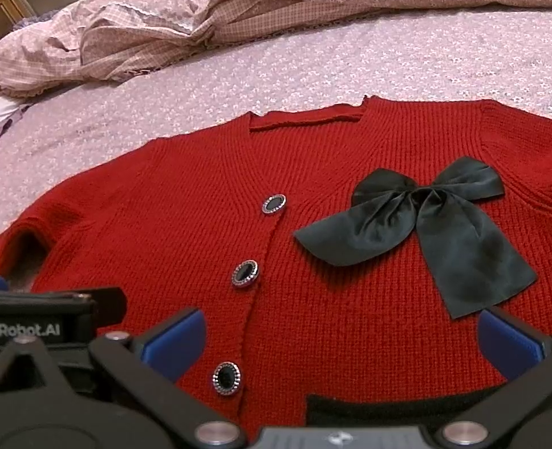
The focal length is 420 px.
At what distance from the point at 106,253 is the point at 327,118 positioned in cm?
25.5

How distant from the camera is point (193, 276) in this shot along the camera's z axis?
0.305 m

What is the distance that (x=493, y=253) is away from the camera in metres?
0.242

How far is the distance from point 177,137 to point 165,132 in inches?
2.83

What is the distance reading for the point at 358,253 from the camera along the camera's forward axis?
0.273 metres

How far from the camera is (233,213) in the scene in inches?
13.79

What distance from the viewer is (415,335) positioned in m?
0.228

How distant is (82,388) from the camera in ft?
0.268

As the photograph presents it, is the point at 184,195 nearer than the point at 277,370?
No

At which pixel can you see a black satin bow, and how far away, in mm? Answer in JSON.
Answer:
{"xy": [421, 222], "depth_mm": 278}

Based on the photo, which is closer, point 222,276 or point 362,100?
point 222,276

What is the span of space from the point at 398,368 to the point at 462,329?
43mm

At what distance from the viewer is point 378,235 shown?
284 mm

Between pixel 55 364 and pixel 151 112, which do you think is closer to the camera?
pixel 55 364

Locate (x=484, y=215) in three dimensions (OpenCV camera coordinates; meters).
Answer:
(0.141, -0.006, 0.264)

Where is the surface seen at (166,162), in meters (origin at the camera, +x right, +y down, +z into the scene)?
(-0.120, -0.065, 0.446)

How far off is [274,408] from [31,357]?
0.181 meters

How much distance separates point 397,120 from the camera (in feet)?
1.281

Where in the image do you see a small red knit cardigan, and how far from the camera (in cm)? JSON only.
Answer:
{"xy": [381, 291], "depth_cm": 25.4}
